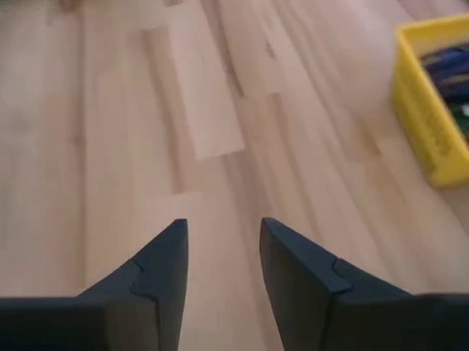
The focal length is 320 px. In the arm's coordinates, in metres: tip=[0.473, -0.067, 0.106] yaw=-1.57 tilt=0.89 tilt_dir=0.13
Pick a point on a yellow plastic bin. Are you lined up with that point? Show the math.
Yellow plastic bin: pixel (457, 97)
Going straight down, the gripper lands at: (238, 291)
Error right in the picture ≈ 0.156 m
Error up in the picture ≈ 0.115 m
Picture right, in the arm's axes = (cos(yaw), sin(yaw)) = (cos(-1.57), sin(-1.57)) = (0.001, -1.000)
Picture up, in the arm's axes = (-sin(yaw), cos(yaw)) = (1.000, 0.001)
Move = error right × picture right + error up × picture up = 0.156 × (0.001, -1.000) + 0.115 × (1.000, 0.001) = (0.115, -0.156) m
New position = tip + move = (0.473, -0.067) + (0.115, -0.156) = (0.588, -0.223) m
Distance to move = √(0.115² + (-0.156)²) = 0.194 m
Lined up (within 0.02 m)? 0.194 ≥ 0.02, so no
